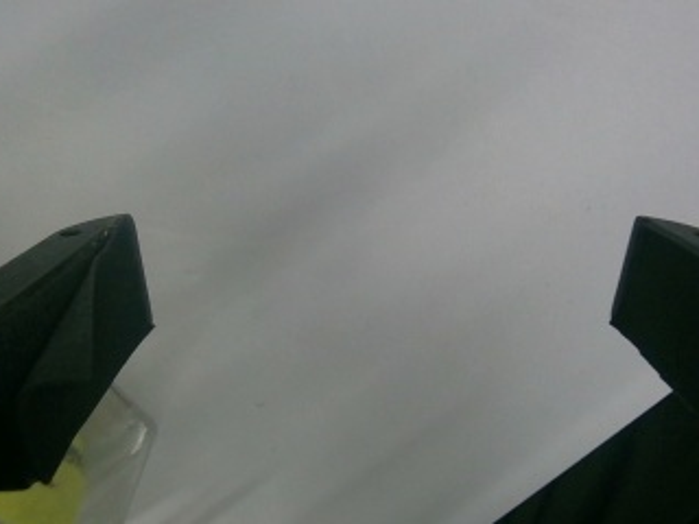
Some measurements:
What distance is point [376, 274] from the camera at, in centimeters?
It's about 17.7 centimeters away.
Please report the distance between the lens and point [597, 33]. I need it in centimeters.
Roughly 21.4 centimeters.
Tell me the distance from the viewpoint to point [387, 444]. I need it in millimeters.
I'd say 175 millimeters.
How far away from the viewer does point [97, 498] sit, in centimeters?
14.7 centimeters or so.
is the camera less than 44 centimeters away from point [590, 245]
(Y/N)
Y
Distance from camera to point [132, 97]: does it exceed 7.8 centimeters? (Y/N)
Y
